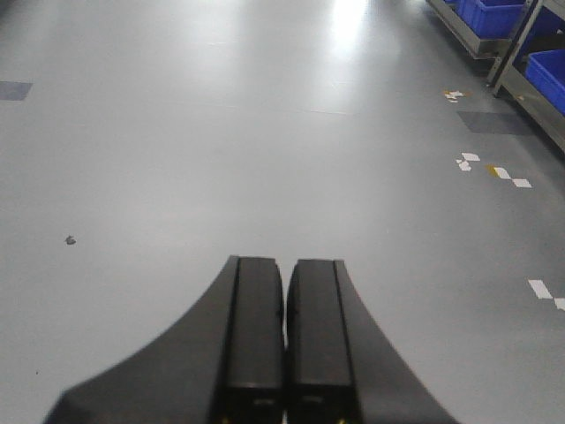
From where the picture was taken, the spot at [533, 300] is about 52 in away.
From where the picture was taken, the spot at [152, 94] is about 76 in away.
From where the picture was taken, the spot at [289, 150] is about 68 in away.
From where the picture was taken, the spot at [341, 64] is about 91 in away.
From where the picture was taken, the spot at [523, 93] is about 80 in away.
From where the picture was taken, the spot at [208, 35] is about 95 in away.
